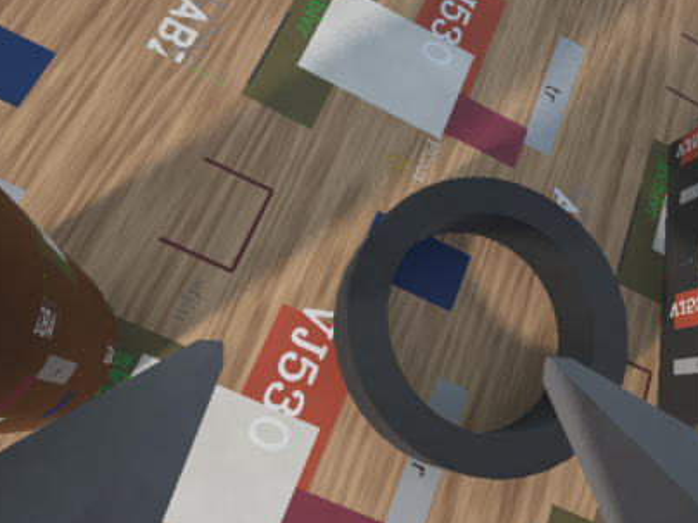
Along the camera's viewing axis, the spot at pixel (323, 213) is 213 mm out.
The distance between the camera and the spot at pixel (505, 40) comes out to 251 mm.
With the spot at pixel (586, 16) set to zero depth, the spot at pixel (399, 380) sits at -86 mm.
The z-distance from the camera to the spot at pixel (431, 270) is 216 mm.
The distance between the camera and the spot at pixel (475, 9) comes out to 251 mm.
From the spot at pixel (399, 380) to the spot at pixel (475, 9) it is 169 mm.
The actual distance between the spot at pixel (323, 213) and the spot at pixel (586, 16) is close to 161 mm.
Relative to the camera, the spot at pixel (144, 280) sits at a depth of 194 mm.
